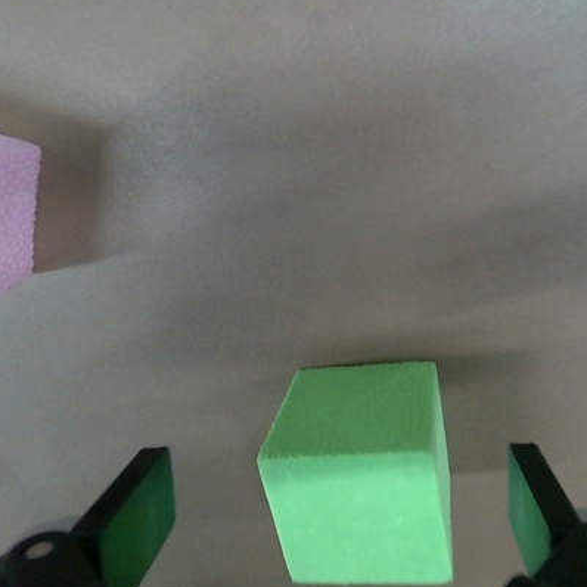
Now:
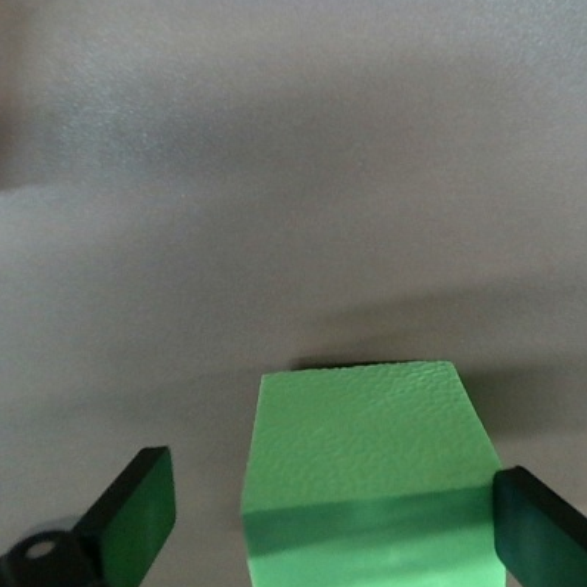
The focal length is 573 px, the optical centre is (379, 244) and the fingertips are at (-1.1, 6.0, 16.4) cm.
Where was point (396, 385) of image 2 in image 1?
[387, 379]
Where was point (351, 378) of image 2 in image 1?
[357, 374]
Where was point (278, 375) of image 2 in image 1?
[306, 372]
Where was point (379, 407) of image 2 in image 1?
[369, 395]
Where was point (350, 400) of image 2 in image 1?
[350, 390]
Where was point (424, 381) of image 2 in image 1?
[408, 376]
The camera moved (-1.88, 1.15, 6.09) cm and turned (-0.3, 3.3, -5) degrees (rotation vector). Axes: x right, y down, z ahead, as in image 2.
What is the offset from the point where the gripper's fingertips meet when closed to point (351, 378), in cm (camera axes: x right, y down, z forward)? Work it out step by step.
Same point in image 1: (357, 374)
Lens distortion: small
Without the rotation = (357, 374) rotated by (0.3, -3.3, 5) degrees = (313, 368)
Parallax in x = 313 − 351 = -38 px
Pixels from centre = 313 − 379 = -66 px
Depth = (focal length × move right − pixels from centre × move ahead) / parallax = (573 × (-1.88) − (-66) × 6.09) / (-38) = (-1077.24 − (-401.94)) / (-38) = -675.3 / (-38) = 17.8 cm
Right of the camera = (x − centre x) × depth / focal length = (351 − 379) × 17.8 / 573 = -0.9 cm
Down from the camera = (y − centre y) × depth / focal length = (378 − 244) × 17.8 / 573 = 4.2 cm
From the fingertips = (right, down, depth) − fingertips = (-0.9, 4.2, 17.8) − (-1.1, 6.0, 16.4) = (0.2, -1.8, 1.4) cm
If I closed now, would that point be between the fingertips? no
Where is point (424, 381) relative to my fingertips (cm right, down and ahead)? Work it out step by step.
Same point in image 1: (408, 376)
Lens distortion: small
Without the rotation = (408, 376) rotated by (0.3, -3.3, 5) degrees = (364, 373)
Parallax in x = 364 − 424 = -60 px
Pixels from centre = 364 − 379 = -15 px
Depth = (focal length × move right − pixels from centre × move ahead) / parallax = (573 × (-1.88) − (-15) × 6.09) / (-60) = (-1077.24 − (-91.35)) / (-60) = -985.89 / (-60) = 16.4 cm
Right of the camera = (x − centre x) × depth / focal length = (424 − 379) × 16.4 / 573 = 1.3 cm
Down from the camera = (y − centre y) × depth / focal length = (381 − 244) × 16.4 / 573 = 3.9 cm
From the fingertips = (right, down, depth) − fingertips = (1.3, 3.9, 16.4) − (-1.1, 6.0, 16.4) = (2.4, -2.1, 0.0) cm
If I closed now, would that point be between the fingertips? no
